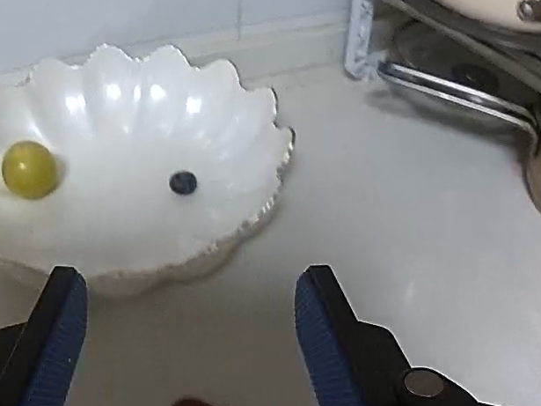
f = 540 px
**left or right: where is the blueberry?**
Left

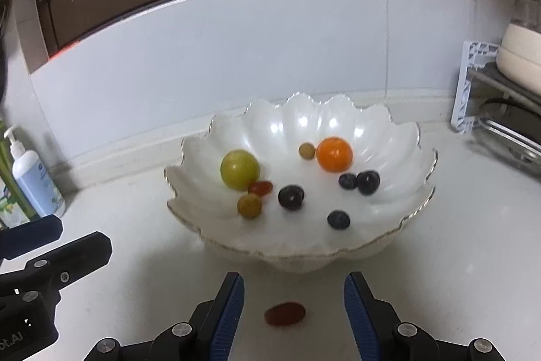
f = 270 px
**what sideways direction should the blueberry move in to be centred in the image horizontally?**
Left

